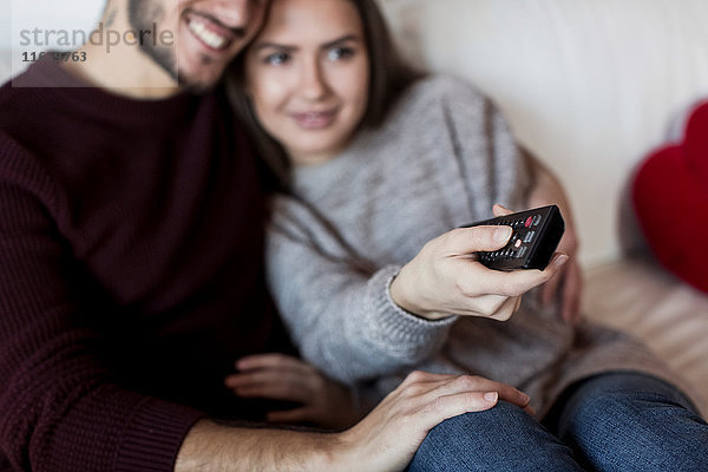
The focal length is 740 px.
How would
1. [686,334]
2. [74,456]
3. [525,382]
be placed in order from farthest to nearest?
[686,334]
[525,382]
[74,456]

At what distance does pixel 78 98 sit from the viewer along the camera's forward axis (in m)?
0.88

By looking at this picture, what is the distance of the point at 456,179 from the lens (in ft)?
3.32

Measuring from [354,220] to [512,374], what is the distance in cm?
31

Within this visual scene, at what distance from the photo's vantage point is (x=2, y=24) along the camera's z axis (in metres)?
0.97

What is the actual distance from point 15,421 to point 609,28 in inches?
44.7

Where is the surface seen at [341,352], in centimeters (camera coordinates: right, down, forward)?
(-2, 14, 91)

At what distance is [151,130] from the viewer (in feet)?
3.09

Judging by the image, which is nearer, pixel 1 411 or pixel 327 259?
pixel 1 411

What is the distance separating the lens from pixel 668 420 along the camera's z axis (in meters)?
0.74

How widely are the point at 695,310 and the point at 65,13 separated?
1061 mm

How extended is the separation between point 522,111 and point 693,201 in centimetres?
32

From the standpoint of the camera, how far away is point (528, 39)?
4.15 ft

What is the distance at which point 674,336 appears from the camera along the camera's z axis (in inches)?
45.6

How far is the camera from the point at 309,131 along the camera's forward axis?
105 cm

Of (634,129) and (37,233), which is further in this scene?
(634,129)

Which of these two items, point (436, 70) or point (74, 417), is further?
point (436, 70)

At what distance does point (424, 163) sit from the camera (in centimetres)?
105

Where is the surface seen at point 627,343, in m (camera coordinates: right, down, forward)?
(0.37, 0.14, 0.99)

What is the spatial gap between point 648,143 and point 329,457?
36.1 inches

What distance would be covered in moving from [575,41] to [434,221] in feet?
1.71

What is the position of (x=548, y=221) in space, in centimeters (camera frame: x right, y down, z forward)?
(15, -1, 58)

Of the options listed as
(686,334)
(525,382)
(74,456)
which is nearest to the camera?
(74,456)
